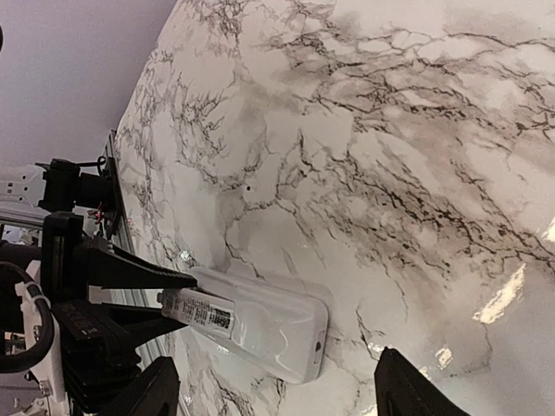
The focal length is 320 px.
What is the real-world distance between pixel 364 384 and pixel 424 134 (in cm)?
12.4

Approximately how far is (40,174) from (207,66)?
0.33m

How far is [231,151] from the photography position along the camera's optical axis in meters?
0.26

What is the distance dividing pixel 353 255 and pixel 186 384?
8.15 inches

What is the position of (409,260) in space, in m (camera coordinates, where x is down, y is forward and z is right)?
(0.024, 0.135, 0.060)

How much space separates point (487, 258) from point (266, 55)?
8.77 inches

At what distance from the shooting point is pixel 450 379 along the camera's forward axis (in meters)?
0.11

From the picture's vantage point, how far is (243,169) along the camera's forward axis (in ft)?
0.79

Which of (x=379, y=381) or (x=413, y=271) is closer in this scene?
(x=379, y=381)

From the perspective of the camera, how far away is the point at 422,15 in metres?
0.14

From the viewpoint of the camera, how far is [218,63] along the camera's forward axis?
12.17 inches

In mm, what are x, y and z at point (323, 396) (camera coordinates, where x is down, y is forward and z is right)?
(102, 152, 26)

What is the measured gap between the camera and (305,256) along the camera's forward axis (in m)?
0.18

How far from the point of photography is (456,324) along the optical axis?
113mm

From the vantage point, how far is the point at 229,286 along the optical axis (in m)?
0.20

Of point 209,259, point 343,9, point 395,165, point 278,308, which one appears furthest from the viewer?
point 209,259

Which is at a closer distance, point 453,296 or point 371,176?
point 453,296

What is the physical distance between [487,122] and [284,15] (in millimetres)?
196

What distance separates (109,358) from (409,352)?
0.401ft

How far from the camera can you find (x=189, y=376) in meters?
0.25

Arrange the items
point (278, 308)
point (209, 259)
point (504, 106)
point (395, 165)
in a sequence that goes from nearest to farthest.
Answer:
point (504, 106), point (395, 165), point (278, 308), point (209, 259)

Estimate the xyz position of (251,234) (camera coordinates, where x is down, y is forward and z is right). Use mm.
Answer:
(19, 220, -18)

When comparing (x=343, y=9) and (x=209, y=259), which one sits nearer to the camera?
(x=343, y=9)
